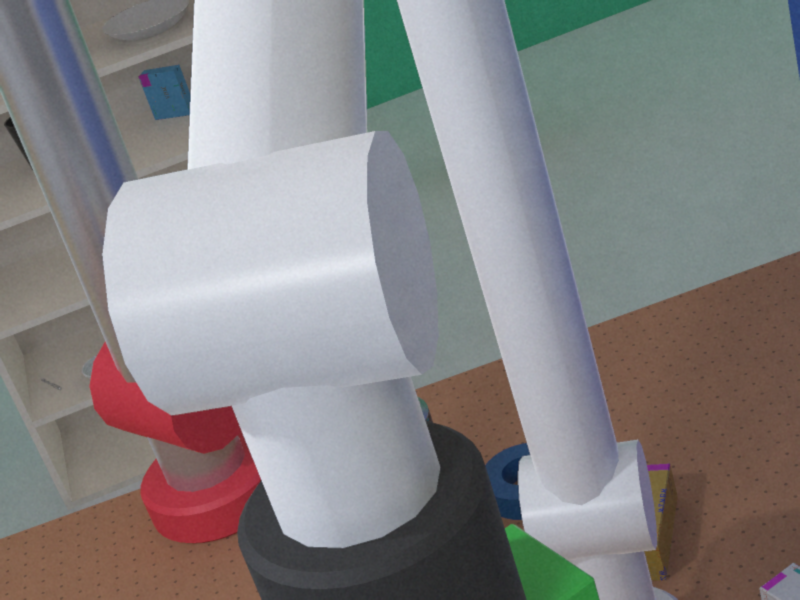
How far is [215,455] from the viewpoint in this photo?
3.643 feet

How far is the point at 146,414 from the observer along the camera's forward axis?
1.071m

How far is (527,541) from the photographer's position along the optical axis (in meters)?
0.459

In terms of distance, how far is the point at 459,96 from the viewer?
0.679 meters

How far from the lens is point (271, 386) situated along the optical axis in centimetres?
35.9

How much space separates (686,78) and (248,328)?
3.560 meters

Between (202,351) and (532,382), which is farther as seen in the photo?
(532,382)

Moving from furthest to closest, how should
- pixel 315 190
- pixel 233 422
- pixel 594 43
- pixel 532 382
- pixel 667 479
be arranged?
pixel 594 43 > pixel 233 422 > pixel 667 479 > pixel 532 382 > pixel 315 190

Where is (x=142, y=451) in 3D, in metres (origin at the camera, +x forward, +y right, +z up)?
(2.961, -0.514, -0.303)

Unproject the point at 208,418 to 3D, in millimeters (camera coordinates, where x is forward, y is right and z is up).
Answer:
(1080, -140, -86)

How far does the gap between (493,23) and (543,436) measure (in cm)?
23.1

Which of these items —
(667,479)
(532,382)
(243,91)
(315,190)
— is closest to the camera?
(315,190)

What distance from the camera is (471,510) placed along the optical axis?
0.388 m

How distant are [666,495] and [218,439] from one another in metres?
0.330

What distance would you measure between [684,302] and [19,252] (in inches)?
77.58

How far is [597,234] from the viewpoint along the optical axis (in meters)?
3.225

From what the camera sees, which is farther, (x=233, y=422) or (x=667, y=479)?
(x=233, y=422)

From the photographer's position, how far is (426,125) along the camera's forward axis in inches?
156.33

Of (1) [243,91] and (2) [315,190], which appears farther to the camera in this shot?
(1) [243,91]

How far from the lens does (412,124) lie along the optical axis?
13.130ft

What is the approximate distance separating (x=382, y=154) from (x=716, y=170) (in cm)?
306.0

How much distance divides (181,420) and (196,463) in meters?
0.059

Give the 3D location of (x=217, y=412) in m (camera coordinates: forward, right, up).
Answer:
(1.086, -0.134, -0.082)
